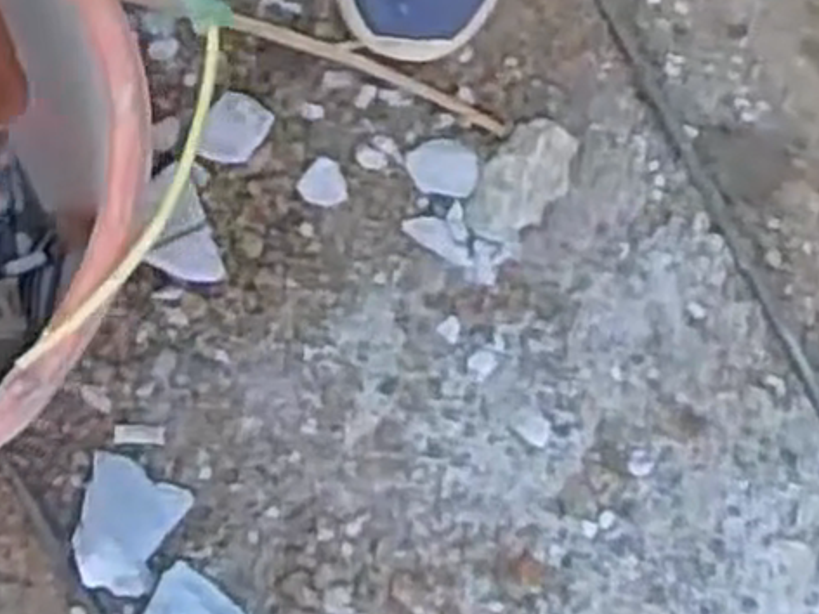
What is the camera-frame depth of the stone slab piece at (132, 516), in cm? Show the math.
Edges: (145, 470), (85, 585)
Physical size parallel to the image plane ≈ 6.9 cm
Size in the image = sqrt((145 - 85)^2 + (585 - 470)^2) = 130 px
Focal length ≈ 1270 px
Depth = focal length * physical size / size in the image = 1270 * 6.9 / 130 = 67.4 cm
